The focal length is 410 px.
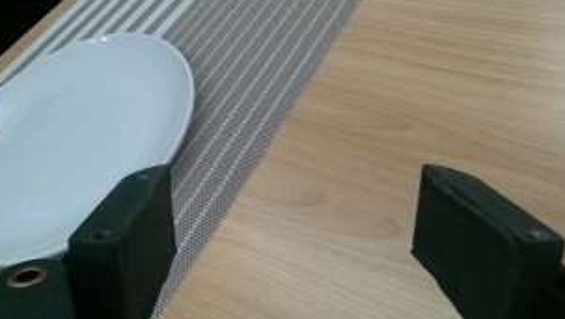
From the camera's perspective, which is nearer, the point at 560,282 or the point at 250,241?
the point at 560,282

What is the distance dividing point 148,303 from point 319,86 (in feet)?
0.691

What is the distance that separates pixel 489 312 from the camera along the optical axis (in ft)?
0.248

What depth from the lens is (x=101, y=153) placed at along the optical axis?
0.279 metres

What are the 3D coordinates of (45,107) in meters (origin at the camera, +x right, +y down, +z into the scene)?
(-0.196, -0.043, 0.326)

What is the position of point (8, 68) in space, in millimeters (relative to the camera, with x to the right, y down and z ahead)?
(-265, -88, 378)

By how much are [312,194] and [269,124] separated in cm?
6.1

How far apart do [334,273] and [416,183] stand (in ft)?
0.209

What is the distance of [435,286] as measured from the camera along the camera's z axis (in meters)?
0.182

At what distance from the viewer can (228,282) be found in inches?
8.03

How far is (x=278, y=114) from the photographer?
263mm

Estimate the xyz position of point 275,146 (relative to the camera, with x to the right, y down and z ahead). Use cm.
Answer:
(-0.5, -0.8, 24.8)

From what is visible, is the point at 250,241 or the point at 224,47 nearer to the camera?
the point at 250,241

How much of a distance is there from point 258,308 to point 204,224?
5.8 cm

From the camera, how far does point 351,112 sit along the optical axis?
251mm

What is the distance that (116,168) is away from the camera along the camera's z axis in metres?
0.267

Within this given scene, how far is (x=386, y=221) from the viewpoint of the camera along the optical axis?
20.5cm

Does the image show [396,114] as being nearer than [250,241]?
No

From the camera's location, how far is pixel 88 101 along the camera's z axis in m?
0.317

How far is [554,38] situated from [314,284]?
0.672 ft

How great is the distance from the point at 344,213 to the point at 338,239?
15mm

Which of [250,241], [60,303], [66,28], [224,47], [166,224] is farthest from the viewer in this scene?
[66,28]

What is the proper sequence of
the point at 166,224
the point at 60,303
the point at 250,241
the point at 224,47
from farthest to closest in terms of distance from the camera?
the point at 224,47, the point at 250,241, the point at 166,224, the point at 60,303
